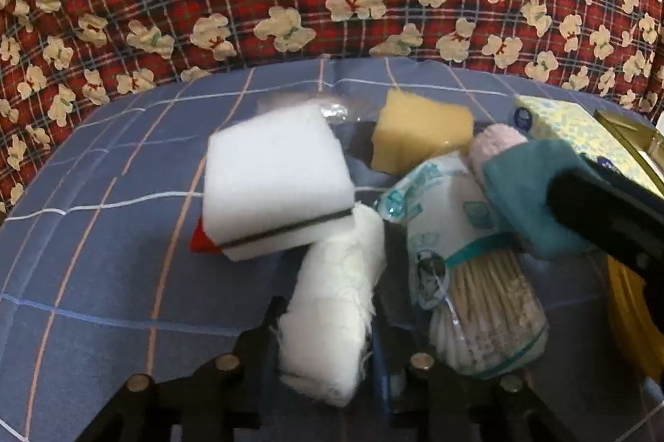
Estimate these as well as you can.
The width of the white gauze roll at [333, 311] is 2.9 centimeters.
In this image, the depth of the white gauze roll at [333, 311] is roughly 9.5 centimeters.
